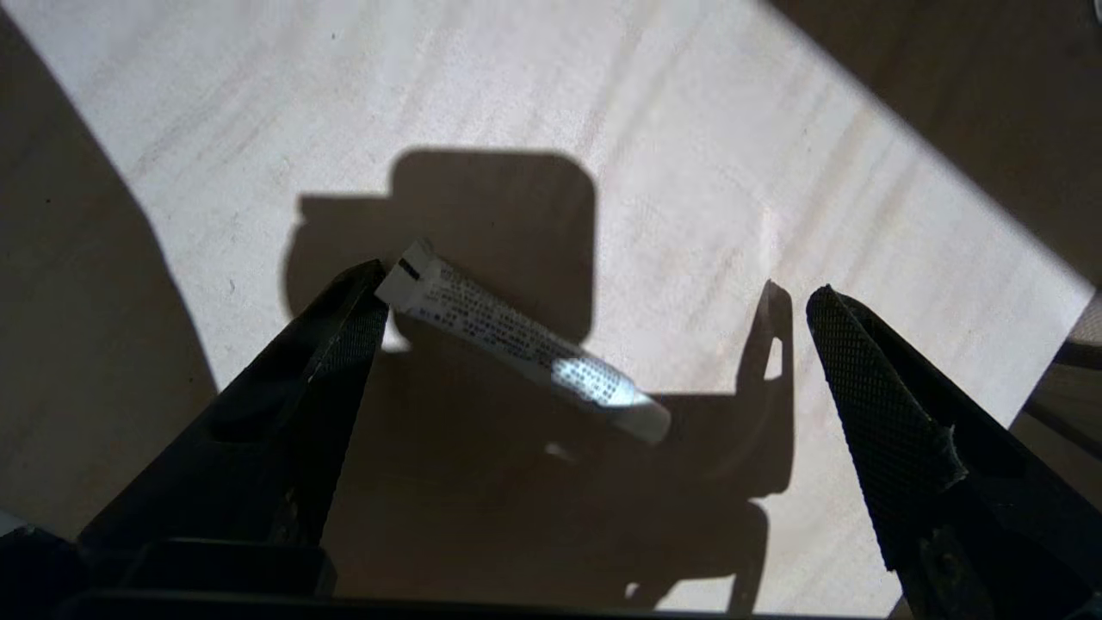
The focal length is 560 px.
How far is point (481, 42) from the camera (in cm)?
12.8
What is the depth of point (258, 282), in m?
0.125
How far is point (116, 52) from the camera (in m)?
0.116
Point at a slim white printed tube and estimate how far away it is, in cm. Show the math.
Position in the image: (525, 353)
Edge pixels: (394, 266), (660, 441)
Size in the image = √((660 − 394)² + (441 − 266)²) = 318 px
Actual size ≈ 7.9 cm
Distance from the camera = focal length × actual size / size in the image = 560 × 7.9 / 318 = 13.9 cm
